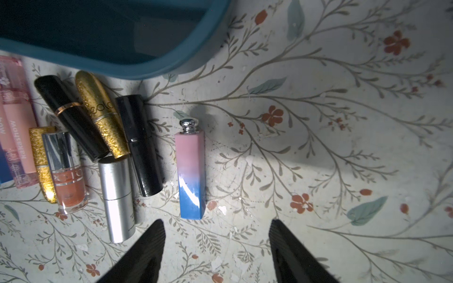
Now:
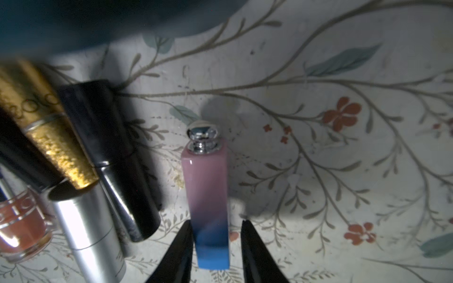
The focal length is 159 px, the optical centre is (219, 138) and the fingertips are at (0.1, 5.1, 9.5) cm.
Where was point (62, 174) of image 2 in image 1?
[108, 148]
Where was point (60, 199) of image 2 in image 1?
[105, 163]
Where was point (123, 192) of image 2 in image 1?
[142, 161]
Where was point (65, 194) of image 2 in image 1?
[107, 161]
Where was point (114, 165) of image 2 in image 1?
[139, 141]
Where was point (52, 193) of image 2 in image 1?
[100, 160]
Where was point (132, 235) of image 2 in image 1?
[143, 191]
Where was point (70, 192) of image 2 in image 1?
[110, 160]
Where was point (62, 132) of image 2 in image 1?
[113, 123]
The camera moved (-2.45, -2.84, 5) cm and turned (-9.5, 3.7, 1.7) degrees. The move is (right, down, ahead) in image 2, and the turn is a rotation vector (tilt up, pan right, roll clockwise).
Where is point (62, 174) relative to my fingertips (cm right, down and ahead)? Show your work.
Same point in image 1: (108, 148)
Lens distortion: small
Corrected for the turn = (108, 148) rotated by (9.5, -3.7, -1.7) degrees = (92, 125)
Parallax in y = 125 - 174 = -49 px
Pixels from centre = 125 - 138 = -13 px
Depth = (focal length * move down - pixels from centre * move ahead) / parallax = (159 * (-2.84) - (-13) * 5) / (-49) = (-451.56 - (-65)) / (-49) = -386.56 / (-49) = 7.9 cm
Right of the camera = (x - centre x) * depth / focal length = (62 - 219) * 7.9 / 159 = -7.8 cm
Down from the camera = (y - centre y) * depth / focal length = (174 - 138) * 7.9 / 159 = 1.8 cm
From the fingertips = (right, down, depth) - fingertips = (-7.8, 1.8, 7.9) - (0.1, 5.1, 9.5) = (-7.9, -3.3, -1.6) cm
Between the fingers? no
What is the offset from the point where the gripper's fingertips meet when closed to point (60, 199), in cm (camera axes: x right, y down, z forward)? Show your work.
Same point in image 1: (105, 163)
Lens distortion: small
Corrected for the turn = (105, 163) rotated by (9.5, -3.7, -1.7) degrees = (91, 141)
Parallax in y = 141 - 199 = -58 px
Pixels from centre = 141 - 138 = 3 px
Depth = (focal length * move down - pixels from centre * move ahead) / parallax = (159 * (-2.84) - 3 * 5) / (-58) = (-451.56 - 15) / (-58) = -466.56 / (-58) = 8.0 cm
Right of the camera: about -8.0 cm
Down from the camera: about 2.9 cm
From the fingertips = (right, down, depth) - fingertips = (-8.0, 2.9, 8.0) - (0.1, 5.1, 9.5) = (-8.1, -2.2, -1.5) cm
Between the fingers? no
